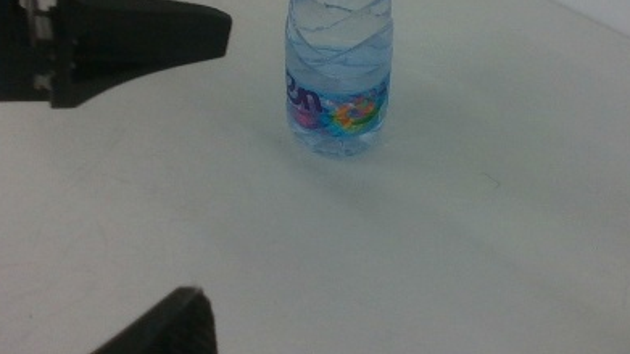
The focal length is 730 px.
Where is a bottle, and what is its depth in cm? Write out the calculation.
Position in the image: (339, 12)
Edge pixels: (287, 24), (392, 24)
Size in pixels = 392 − 287 = 105 px
True size ≈ 6.1 cm
Distance from the camera = focal length × true size ÷ size in pixels = 730 × 6.1 ÷ 105 = 42.4 cm
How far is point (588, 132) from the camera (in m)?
0.53
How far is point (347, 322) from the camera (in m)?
0.40
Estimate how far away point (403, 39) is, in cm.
59.3
